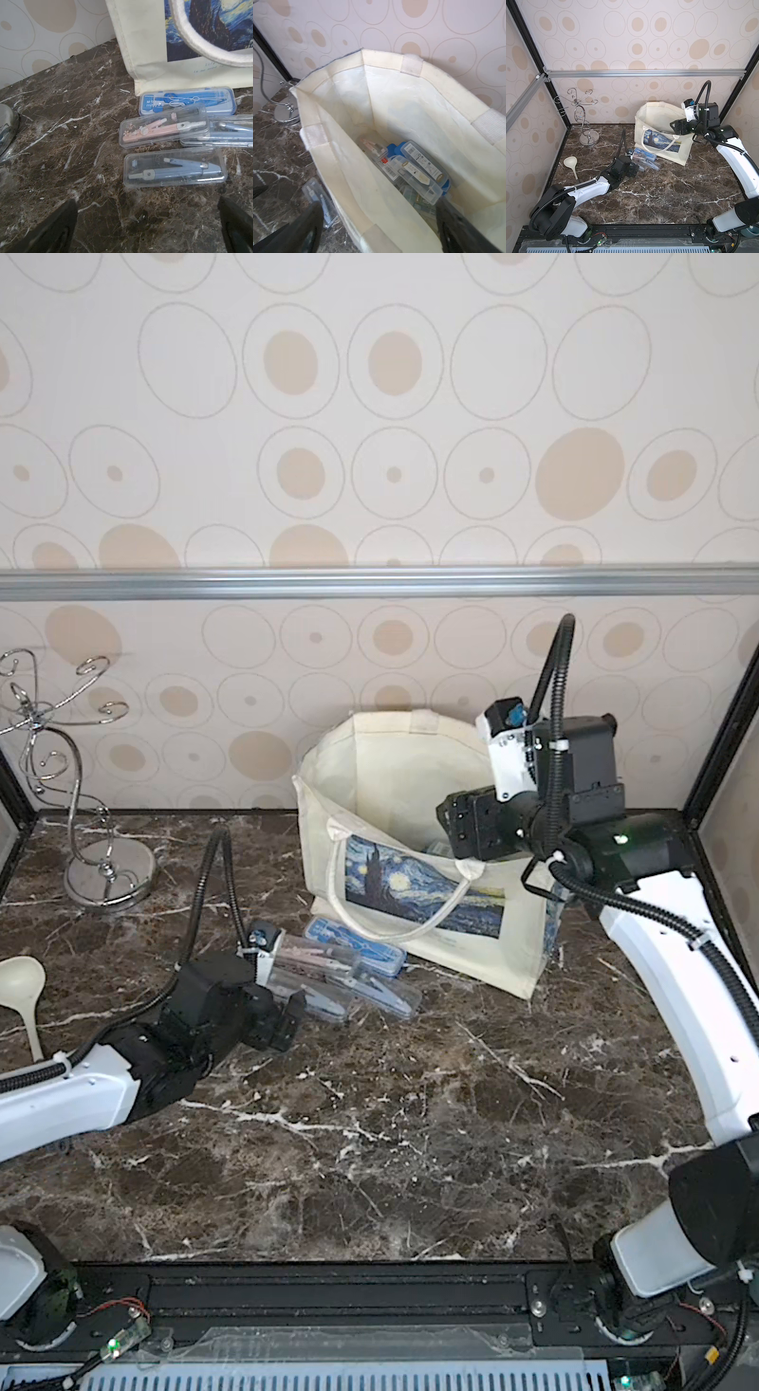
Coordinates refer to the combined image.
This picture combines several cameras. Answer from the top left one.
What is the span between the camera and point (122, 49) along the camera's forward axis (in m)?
0.20

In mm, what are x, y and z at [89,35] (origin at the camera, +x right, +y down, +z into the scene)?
(-100, -241, 423)

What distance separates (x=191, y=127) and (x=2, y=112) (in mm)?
391

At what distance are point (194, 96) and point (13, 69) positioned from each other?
48.3 centimetres

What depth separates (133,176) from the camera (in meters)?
0.20

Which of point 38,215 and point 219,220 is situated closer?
point 219,220

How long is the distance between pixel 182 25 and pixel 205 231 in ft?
0.67

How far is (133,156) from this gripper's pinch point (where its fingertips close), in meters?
0.12

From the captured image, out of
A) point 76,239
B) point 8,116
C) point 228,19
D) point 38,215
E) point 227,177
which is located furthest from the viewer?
point 8,116

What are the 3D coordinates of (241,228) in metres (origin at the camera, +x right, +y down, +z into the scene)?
(0.059, 0.049, 0.064)

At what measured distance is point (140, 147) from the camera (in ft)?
0.77

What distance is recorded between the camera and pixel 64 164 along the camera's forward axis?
0.26 metres

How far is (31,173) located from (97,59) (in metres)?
0.28

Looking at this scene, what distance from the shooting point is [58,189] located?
0.807 feet

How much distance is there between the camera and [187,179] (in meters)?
0.18

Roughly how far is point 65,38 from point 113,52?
14.6cm

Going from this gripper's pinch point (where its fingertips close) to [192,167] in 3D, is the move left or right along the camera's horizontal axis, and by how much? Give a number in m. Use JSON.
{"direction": "right", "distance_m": 0.077}

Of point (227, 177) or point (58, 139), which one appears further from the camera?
point (58, 139)

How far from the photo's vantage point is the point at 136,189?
206 millimetres

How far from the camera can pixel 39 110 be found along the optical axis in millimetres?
350

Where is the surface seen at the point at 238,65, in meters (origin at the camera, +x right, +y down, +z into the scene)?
(0.096, -0.049, 0.108)

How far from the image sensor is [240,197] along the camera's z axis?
15.9 centimetres

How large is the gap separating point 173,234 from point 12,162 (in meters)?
0.30

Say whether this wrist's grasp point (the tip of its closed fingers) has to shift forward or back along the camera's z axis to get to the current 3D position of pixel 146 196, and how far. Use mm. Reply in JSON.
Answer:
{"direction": "forward", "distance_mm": 104}

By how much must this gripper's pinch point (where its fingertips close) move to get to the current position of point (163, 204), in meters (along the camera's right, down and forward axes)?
(0.036, 0.048, 0.092)

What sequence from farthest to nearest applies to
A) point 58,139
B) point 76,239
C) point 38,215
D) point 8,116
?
point 8,116 > point 58,139 > point 38,215 > point 76,239

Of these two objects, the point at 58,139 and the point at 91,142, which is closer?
the point at 91,142
